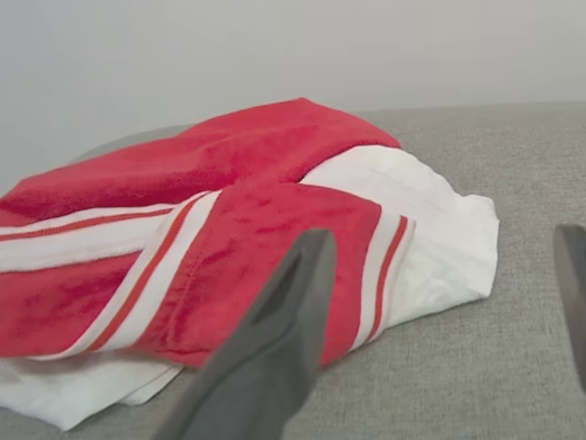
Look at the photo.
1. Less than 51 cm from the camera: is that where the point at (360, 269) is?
Yes
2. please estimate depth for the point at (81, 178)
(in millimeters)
273 mm
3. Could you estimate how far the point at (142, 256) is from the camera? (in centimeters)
23.6 cm
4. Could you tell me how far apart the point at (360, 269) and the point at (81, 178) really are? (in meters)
0.130 m
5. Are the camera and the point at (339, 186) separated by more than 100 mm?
Yes
